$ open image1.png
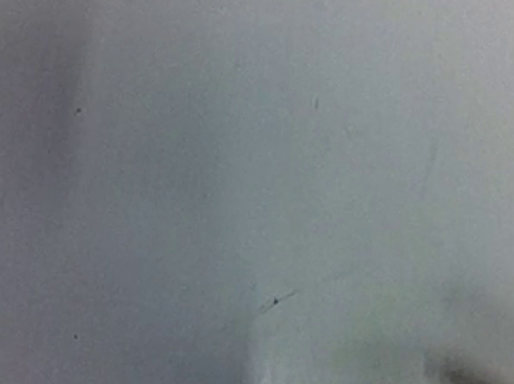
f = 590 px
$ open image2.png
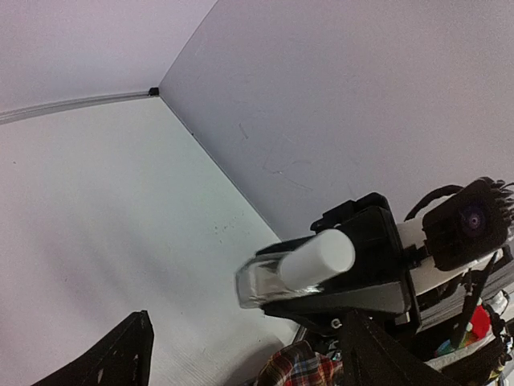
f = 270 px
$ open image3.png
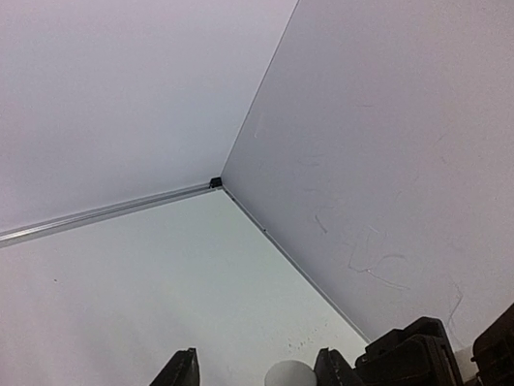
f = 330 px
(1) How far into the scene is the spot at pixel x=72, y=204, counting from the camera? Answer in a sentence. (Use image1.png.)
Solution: The camera depth at the spot at pixel x=72, y=204 is 14.9 cm.
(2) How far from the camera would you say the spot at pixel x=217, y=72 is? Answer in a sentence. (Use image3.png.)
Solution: The distance between the lens and the spot at pixel x=217, y=72 is 63.9 cm.
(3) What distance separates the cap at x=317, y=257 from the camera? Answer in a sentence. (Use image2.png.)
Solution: The cap at x=317, y=257 appears at a camera distance of 8.4 cm.
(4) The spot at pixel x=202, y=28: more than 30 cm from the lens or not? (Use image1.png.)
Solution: no
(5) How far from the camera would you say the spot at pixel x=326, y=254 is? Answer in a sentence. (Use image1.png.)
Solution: The spot at pixel x=326, y=254 lies at roughly 16.2 cm from the camera.
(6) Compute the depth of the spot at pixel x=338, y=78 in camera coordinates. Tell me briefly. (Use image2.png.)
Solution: The spot at pixel x=338, y=78 sits 55.4 cm from the camera.
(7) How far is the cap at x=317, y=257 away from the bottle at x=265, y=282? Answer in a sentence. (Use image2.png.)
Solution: The distance separating the cap at x=317, y=257 and the bottle at x=265, y=282 is roughly 3.4 cm.
